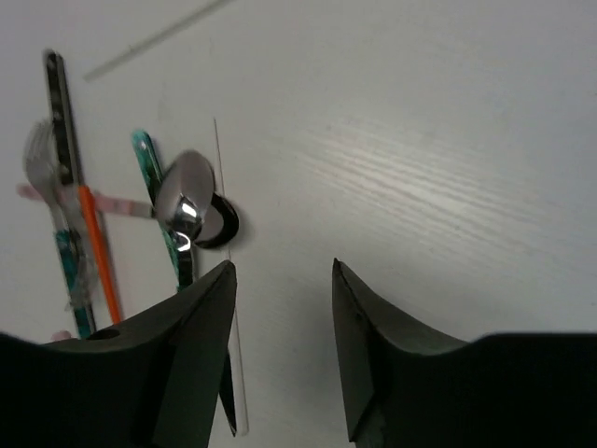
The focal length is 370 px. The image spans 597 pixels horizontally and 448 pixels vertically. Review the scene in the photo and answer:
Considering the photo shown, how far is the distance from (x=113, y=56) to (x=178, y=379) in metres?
0.306

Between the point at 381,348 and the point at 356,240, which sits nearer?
the point at 381,348

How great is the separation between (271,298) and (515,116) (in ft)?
0.662

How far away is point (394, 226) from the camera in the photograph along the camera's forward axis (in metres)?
0.246

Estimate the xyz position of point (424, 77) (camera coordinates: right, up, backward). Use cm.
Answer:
(8.4, 10.2, -24.3)

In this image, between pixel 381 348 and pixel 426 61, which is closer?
pixel 381 348

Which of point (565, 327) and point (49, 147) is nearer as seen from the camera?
point (565, 327)

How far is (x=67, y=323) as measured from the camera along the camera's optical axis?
306 millimetres

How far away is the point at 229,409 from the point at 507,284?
8.37 inches

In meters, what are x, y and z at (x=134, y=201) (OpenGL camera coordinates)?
(-0.130, 0.023, -0.289)

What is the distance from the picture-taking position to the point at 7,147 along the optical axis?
1.056 feet

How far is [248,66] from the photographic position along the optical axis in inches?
10.66

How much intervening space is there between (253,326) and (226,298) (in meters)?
0.144

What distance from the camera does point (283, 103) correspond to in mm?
265

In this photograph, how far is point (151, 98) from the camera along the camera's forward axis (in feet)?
0.949

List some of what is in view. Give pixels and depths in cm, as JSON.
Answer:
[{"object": "spoon", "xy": [187, 191], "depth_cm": 26.0}]

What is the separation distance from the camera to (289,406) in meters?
0.261

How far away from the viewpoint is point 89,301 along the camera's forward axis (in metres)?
0.296
